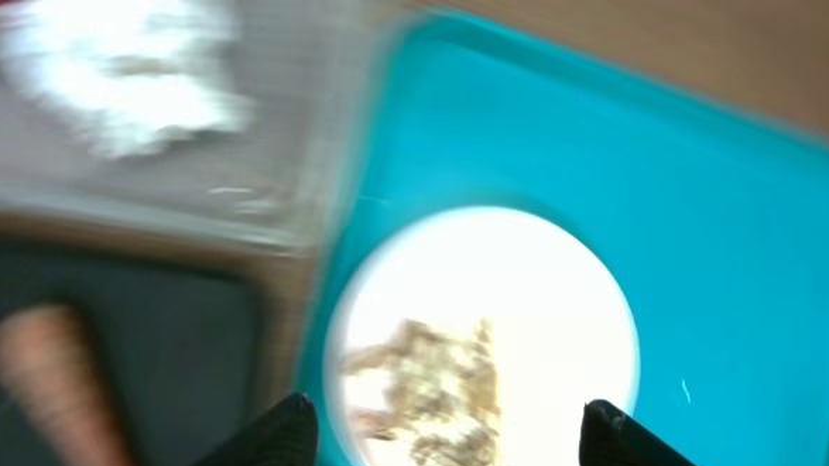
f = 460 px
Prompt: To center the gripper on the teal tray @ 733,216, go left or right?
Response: right

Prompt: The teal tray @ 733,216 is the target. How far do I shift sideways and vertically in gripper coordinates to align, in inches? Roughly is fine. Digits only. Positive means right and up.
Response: [8, -2]

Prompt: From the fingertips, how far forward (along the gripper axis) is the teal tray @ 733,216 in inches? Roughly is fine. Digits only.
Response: 9

